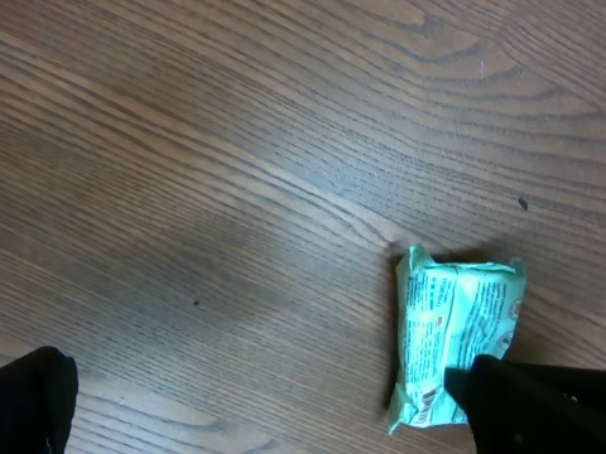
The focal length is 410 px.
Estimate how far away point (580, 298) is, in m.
0.279
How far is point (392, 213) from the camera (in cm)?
25.9
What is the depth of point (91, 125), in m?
0.237
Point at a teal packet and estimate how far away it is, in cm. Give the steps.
Location: (460, 302)
Edge pixels: (398, 338), (509, 344)
Apparent size = √((509 - 398)² + (344 - 338)²) = 111 px
Physical size ≈ 6.7 cm
Depth = focal length × physical size / apparent size = 410 × 6.7 / 111 = 24.7 cm
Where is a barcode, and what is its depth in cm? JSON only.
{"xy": [429, 396], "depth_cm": 24.9}
